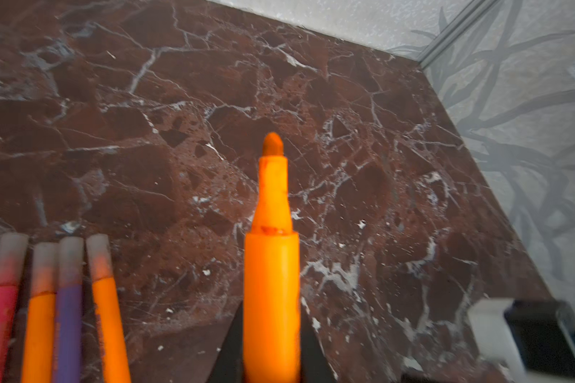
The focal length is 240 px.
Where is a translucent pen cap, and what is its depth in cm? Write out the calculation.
Location: (97, 242)
Edge pixels: (96, 234), (102, 278)
Size in pixels = sqrt((102 - 96)**2 + (278 - 234)**2) = 44 px
True size ~ 3.5 cm
Depth = focal length * true size / size in pixels = 240 * 3.5 / 44 = 19.1 cm
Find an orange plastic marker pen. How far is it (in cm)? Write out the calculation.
Location: (265, 317)
Edge pixels: (244, 263), (299, 263)
Size in pixels = 299 - 244 = 55 px
True size ~ 1.4 cm
Depth = focal length * true size / size in pixels = 240 * 1.4 / 55 = 6.1 cm
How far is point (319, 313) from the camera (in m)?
0.264
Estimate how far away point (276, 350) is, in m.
0.057
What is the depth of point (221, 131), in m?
0.314
